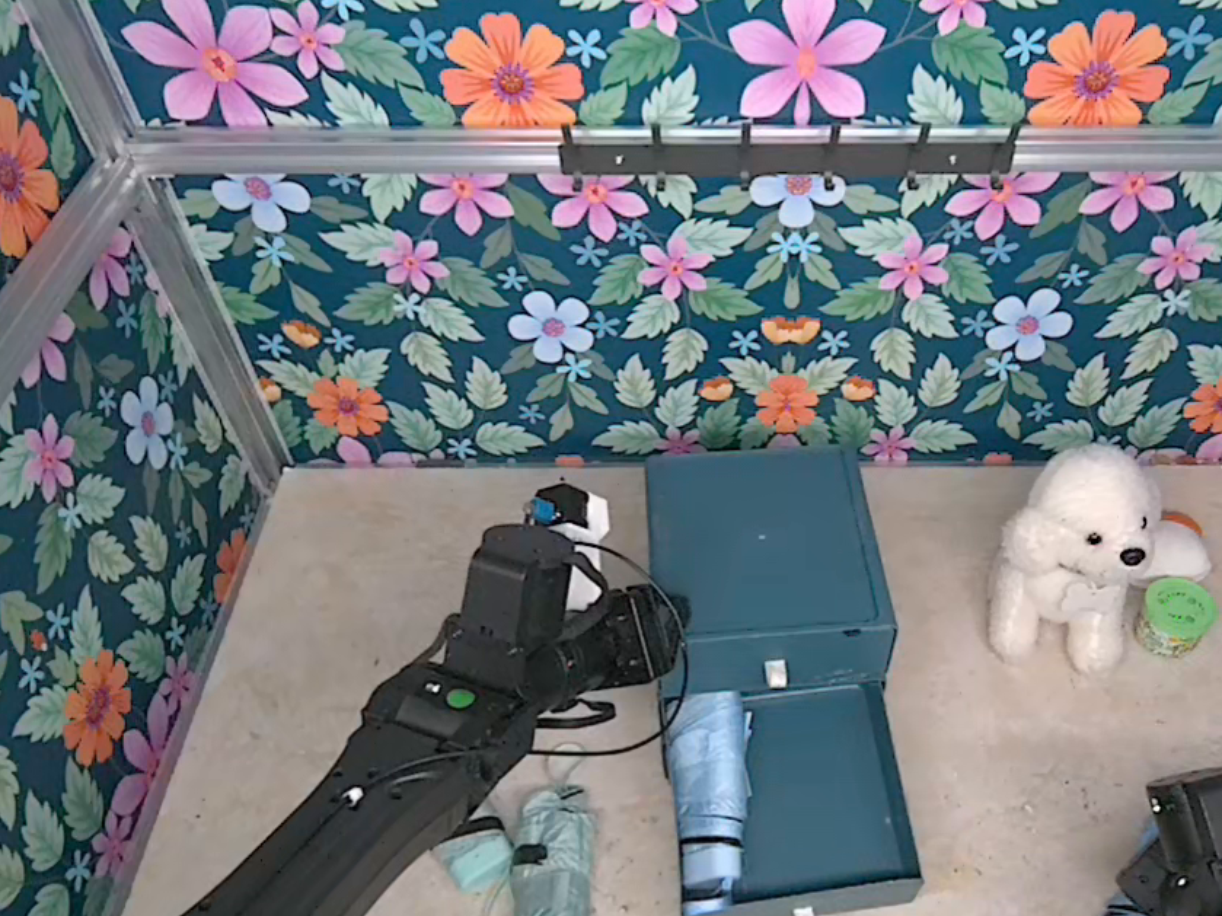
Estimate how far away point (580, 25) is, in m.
0.882
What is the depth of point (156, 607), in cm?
105.1
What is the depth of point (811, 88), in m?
0.920
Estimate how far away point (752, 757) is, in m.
0.885
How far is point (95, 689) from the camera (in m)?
0.953
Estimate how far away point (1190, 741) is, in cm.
100.1
